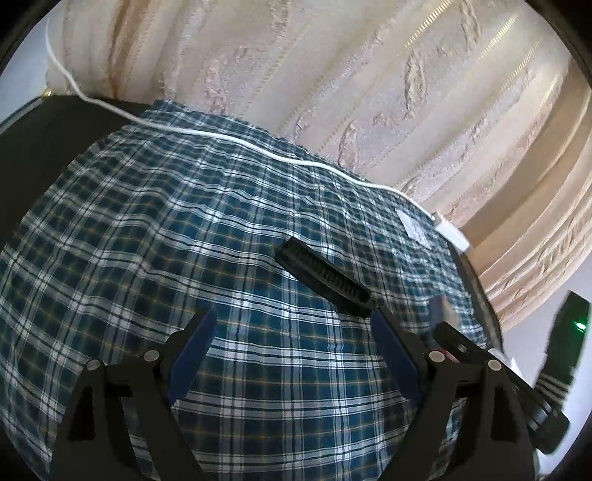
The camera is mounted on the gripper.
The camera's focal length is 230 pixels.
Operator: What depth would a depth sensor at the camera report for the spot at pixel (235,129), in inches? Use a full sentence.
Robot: The spot at pixel (235,129) appears at a camera distance of 12.5 inches.
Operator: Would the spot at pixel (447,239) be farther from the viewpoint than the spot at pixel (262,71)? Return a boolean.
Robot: true
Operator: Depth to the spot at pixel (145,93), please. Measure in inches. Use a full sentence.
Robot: Seen from the camera, the spot at pixel (145,93) lies at a depth of 10.1 inches.
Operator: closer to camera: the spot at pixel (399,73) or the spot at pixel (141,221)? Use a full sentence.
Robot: Checking the spot at pixel (399,73) against the spot at pixel (141,221), the one with less depth is the spot at pixel (141,221).
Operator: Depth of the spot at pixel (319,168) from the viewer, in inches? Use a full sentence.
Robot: The camera is separated from the spot at pixel (319,168) by 14.0 inches.
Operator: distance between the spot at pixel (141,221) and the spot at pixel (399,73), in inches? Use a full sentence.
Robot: The spot at pixel (141,221) and the spot at pixel (399,73) are 15.8 inches apart.
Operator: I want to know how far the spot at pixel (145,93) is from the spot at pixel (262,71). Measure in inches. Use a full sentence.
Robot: The estimated distance from the spot at pixel (262,71) to the spot at pixel (145,93) is 8.1 inches.
